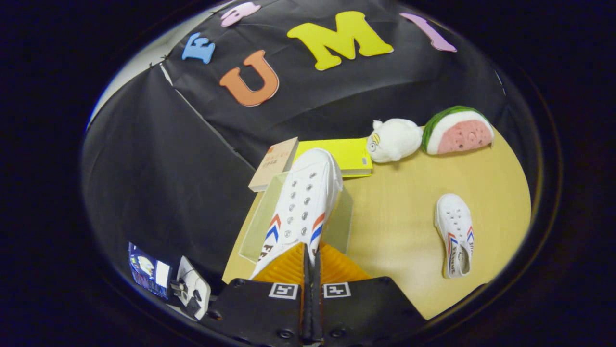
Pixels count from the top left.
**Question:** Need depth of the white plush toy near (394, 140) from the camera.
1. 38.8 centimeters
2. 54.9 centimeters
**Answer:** 1.

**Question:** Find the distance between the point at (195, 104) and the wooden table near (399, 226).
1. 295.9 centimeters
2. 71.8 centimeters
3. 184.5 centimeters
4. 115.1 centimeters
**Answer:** 4.

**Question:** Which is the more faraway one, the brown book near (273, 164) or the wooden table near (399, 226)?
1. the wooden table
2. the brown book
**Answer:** 2.

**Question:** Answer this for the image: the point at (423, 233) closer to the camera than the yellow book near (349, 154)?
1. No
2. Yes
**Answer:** 2.

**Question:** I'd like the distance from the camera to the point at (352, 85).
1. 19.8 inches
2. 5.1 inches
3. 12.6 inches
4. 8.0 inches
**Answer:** 1.

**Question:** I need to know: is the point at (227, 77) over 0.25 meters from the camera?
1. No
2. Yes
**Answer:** 2.

